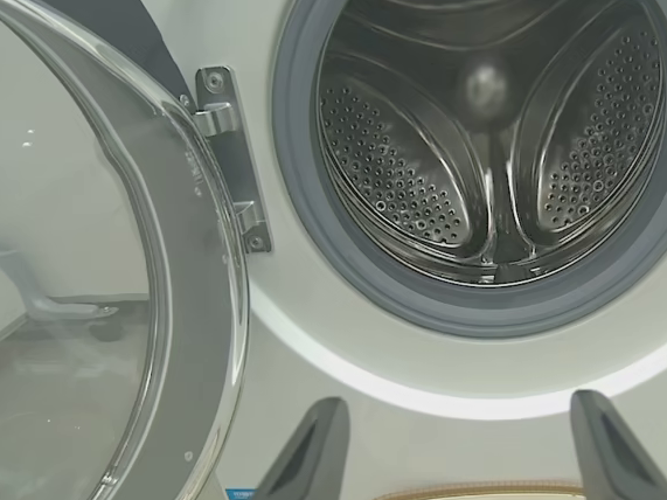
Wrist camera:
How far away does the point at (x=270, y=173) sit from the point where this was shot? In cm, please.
49.8 cm, roughly.
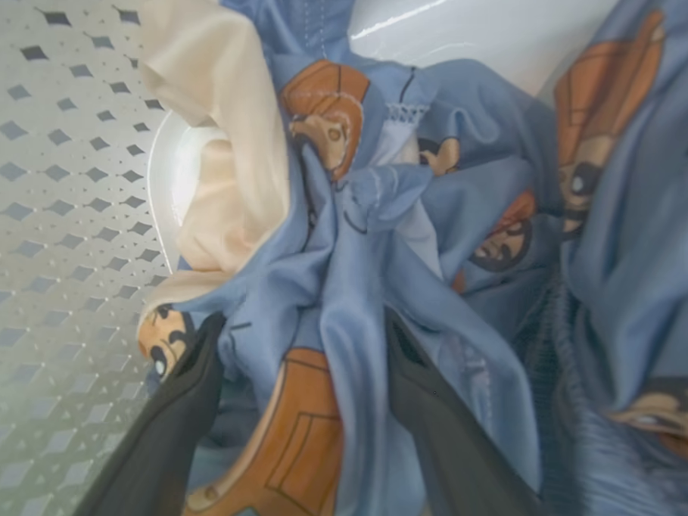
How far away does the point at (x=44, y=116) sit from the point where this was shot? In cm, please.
10.9 cm, roughly.
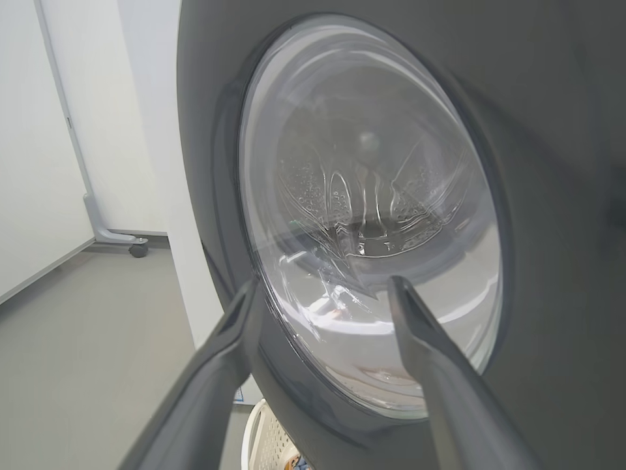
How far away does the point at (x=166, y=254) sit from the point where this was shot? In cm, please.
125.1 cm, roughly.
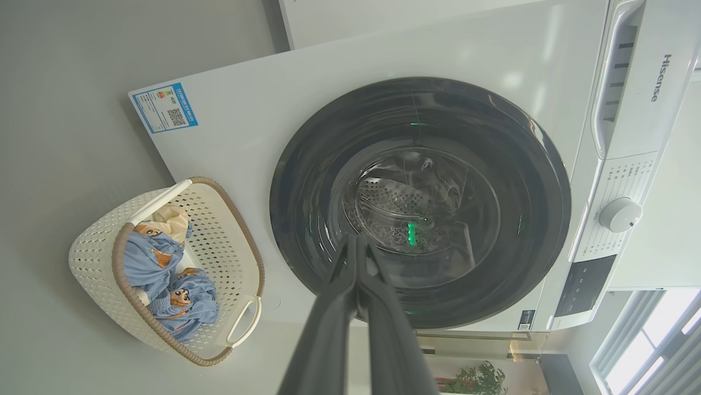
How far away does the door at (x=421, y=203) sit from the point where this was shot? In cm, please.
50.6 cm, roughly.
